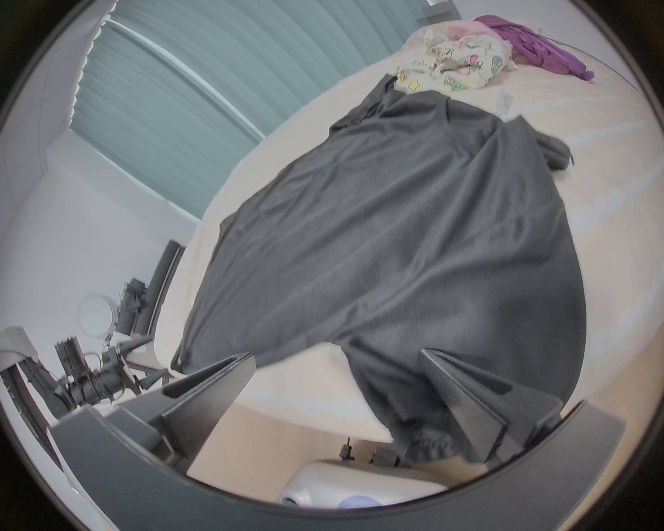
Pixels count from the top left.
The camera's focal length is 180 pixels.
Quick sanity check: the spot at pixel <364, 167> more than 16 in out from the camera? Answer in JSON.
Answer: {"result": false}
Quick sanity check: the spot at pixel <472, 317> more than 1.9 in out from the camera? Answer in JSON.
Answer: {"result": true}
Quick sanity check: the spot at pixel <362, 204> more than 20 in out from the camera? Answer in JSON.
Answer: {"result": false}
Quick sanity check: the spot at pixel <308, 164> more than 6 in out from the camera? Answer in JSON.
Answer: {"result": true}
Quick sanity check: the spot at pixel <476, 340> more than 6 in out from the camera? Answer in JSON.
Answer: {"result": false}
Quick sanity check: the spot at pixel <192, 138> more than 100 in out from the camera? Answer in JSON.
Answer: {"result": false}
